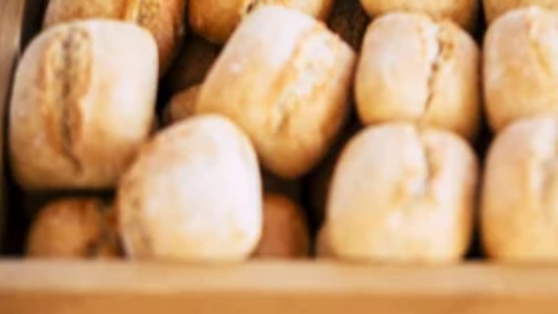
(1) I need to know if the surface at x=245, y=223 is closer than 40 centimetres to the camera.
A: Yes B: No
Solution: B
(2) What's the camera's distance to the crusty bread roll near x=282, y=88?
A: 106 centimetres B: 55 centimetres
Solution: A
(3) Estimate depth: the surface at x=537, y=104.
A: 511 centimetres B: 301 centimetres C: 178 centimetres D: 105 centimetres
Solution: D
(4) camera to the surface at x=183, y=10 distance pls
A: 188 centimetres B: 116 centimetres C: 305 centimetres
Solution: B
